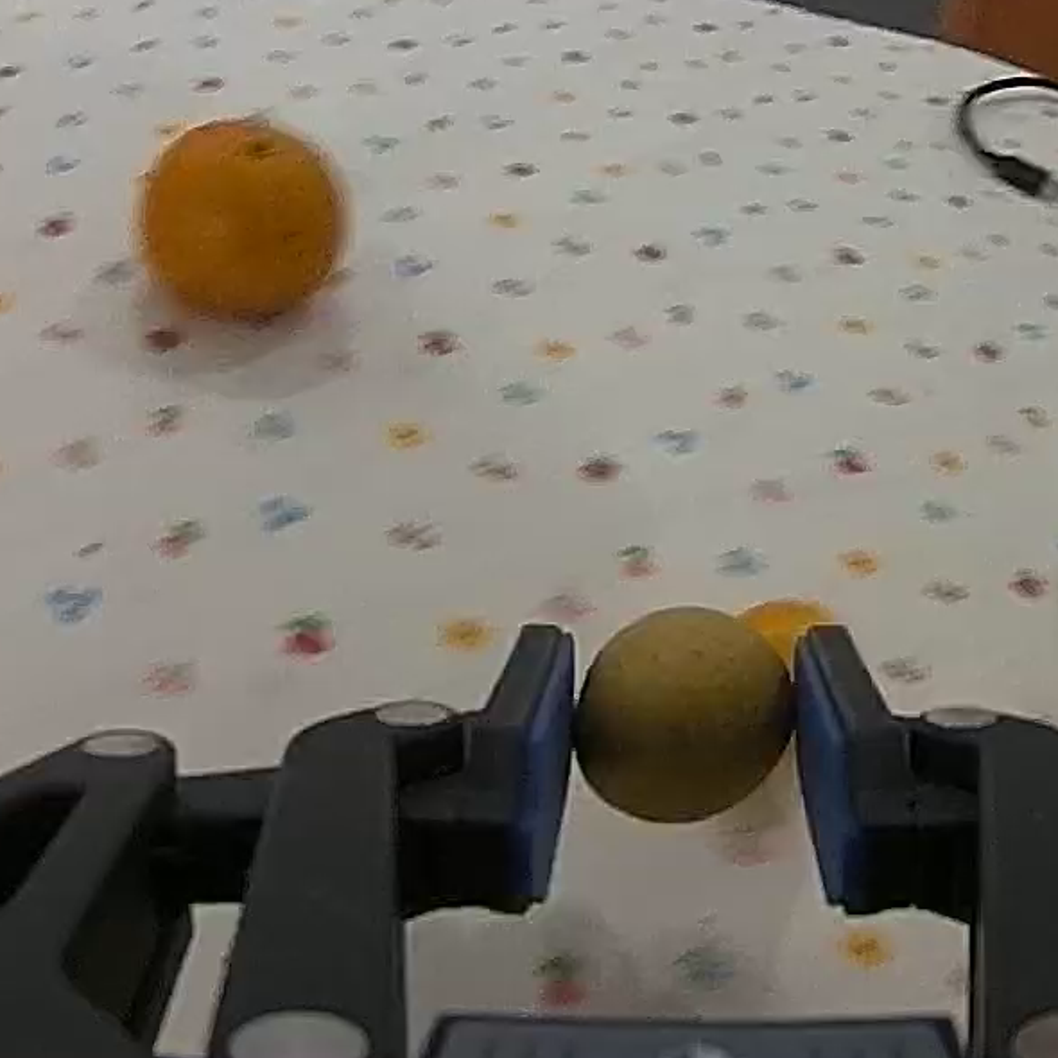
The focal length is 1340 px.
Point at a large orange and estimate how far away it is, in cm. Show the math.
Position in the image: (241, 208)
Endpoints: (241, 121), (241, 318)
Apparent span = 318 - 121 = 197 px
Actual span ≈ 3.9 cm
Depth = focal length * actual span / apparent span = 1340 * 3.9 / 197 = 26.5 cm
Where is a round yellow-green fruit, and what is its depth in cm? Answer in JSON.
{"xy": [680, 711], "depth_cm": 13.5}
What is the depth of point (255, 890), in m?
0.07
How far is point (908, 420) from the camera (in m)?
0.30
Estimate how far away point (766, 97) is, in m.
0.44
